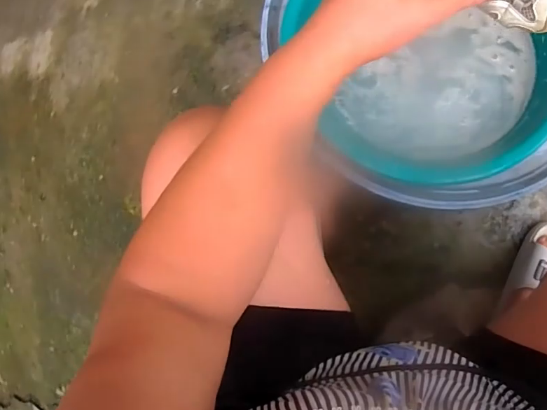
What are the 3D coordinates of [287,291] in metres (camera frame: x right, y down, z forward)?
(0.010, 0.077, 0.380)

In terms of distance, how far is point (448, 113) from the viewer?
48.7cm

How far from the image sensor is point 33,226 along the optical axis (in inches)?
38.19

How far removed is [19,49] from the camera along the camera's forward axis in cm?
102.7

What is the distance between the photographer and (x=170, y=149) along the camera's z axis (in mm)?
355

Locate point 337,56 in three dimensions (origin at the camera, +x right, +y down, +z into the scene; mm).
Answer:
(38, -96, 266)

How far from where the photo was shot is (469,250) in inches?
28.32

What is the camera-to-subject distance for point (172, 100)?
2.863 ft

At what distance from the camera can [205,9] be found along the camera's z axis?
879mm

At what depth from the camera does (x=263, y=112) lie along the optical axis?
27.4 centimetres

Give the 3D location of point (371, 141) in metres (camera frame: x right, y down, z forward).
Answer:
(0.118, -0.077, 0.509)

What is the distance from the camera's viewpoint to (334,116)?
53.0cm
